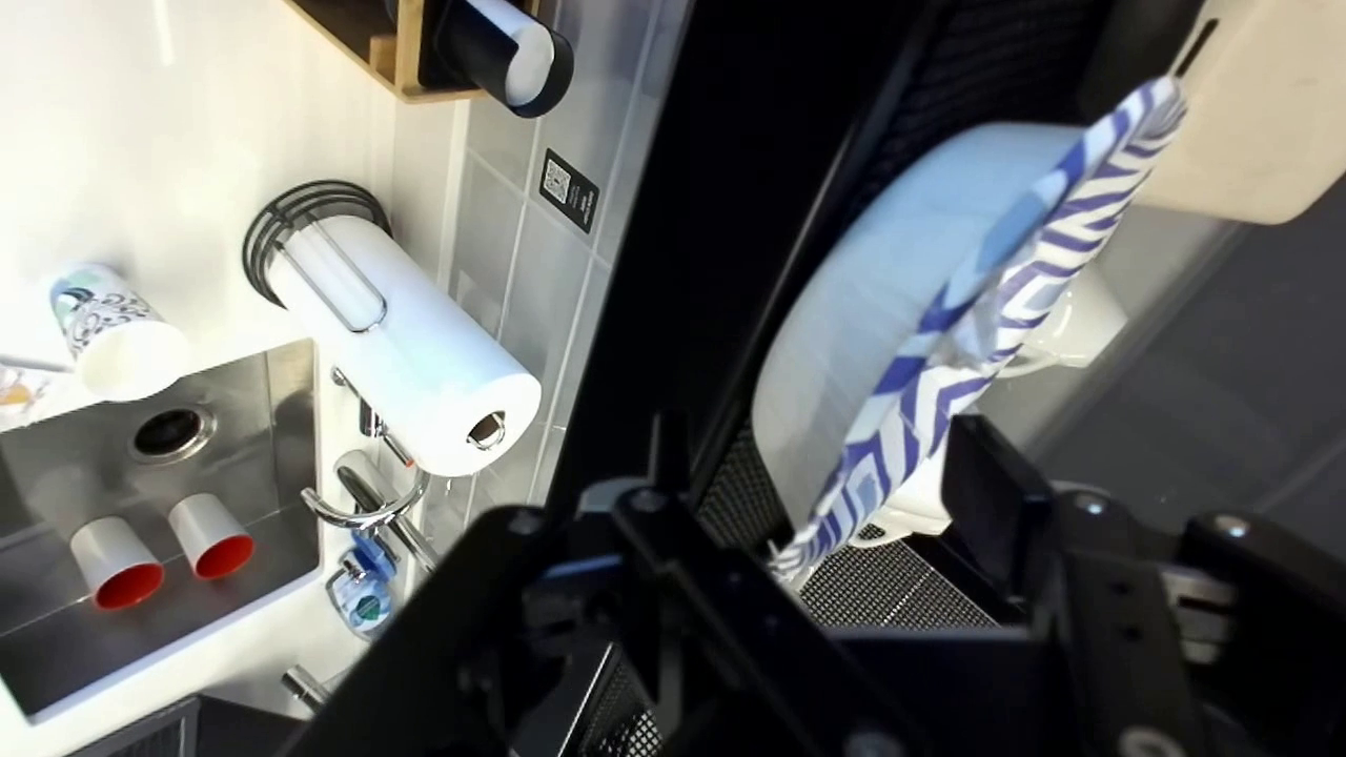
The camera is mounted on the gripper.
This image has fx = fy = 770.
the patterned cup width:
83mm
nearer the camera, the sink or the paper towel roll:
the paper towel roll
